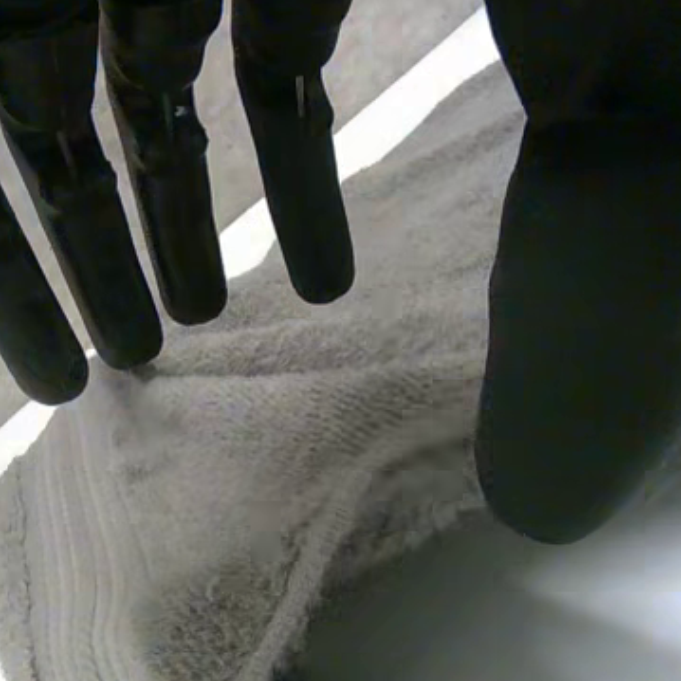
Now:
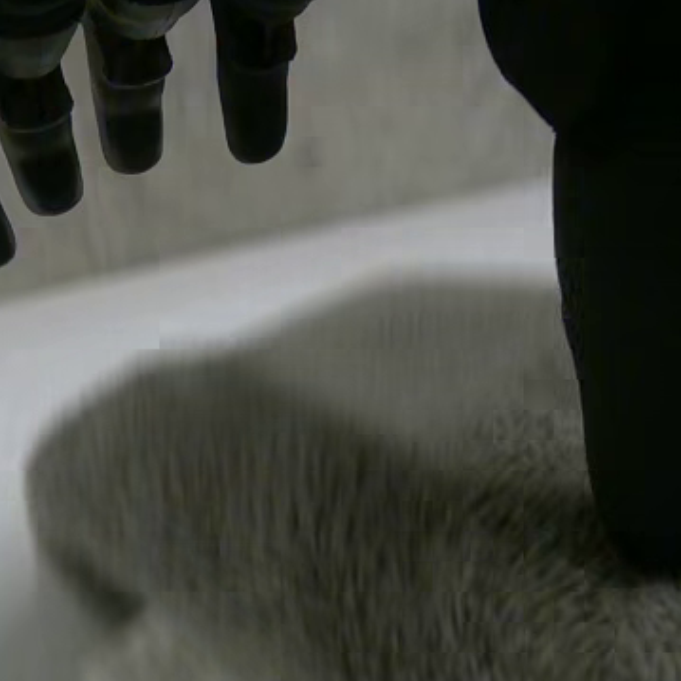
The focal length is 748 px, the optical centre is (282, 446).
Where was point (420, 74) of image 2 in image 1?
out of view
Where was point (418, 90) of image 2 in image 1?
out of view
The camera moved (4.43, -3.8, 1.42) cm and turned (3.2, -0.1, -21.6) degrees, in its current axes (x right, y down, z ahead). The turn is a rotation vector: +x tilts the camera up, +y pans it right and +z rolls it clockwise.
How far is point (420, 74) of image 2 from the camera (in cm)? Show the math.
Same point in image 1: out of view, so can't triangulate
Estimated depth ≈ 69.9 cm
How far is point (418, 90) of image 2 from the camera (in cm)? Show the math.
Same point in image 1: out of view, so can't triangulate
Estimated depth ≈ 70.3 cm
